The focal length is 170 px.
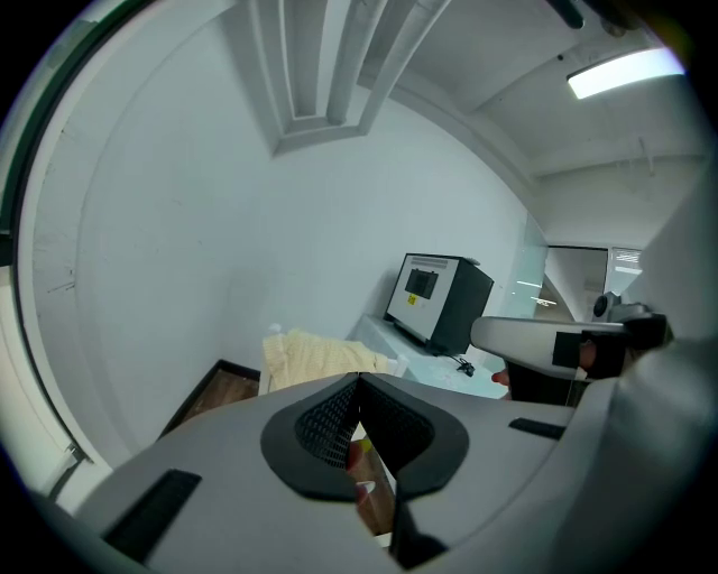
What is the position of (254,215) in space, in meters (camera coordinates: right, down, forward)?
(-0.667, -0.463, 0.925)

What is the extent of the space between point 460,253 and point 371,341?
3.530ft

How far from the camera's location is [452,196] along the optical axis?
4.036 feet

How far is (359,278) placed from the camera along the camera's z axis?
45.30 inches

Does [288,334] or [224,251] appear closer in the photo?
[288,334]

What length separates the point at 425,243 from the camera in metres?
1.226

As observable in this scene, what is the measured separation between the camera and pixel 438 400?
6.7cm

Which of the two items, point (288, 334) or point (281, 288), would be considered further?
point (281, 288)

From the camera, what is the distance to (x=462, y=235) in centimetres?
130.2

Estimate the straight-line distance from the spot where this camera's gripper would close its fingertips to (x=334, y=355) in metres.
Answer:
0.264

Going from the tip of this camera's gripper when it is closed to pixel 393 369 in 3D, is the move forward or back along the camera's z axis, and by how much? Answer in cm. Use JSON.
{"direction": "forward", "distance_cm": 30.6}

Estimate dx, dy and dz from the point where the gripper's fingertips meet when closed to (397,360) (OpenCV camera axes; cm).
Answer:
(9.5, 14.0, 31.9)

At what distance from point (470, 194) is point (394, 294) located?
1.227 metres

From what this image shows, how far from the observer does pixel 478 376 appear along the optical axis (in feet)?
2.164

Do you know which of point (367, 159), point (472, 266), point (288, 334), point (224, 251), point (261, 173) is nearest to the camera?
point (288, 334)

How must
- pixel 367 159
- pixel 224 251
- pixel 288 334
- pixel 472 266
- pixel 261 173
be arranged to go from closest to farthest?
pixel 288 334 → pixel 472 266 → pixel 224 251 → pixel 261 173 → pixel 367 159

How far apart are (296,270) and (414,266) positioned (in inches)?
28.75

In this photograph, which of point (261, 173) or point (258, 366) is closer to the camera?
point (261, 173)

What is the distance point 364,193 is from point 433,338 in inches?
39.21

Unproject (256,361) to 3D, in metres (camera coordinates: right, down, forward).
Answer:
(-0.739, 0.526, 1.052)

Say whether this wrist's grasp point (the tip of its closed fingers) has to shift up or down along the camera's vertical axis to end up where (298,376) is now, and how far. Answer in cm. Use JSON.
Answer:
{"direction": "down", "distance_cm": 12.7}

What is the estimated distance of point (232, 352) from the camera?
3.273ft

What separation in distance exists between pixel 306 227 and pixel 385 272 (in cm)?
61.5

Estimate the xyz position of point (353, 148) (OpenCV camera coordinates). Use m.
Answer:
(-0.038, -1.001, 1.003)

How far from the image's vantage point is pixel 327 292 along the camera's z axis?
1112 mm

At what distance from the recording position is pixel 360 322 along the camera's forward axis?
1179mm

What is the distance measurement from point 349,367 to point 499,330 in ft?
1.033
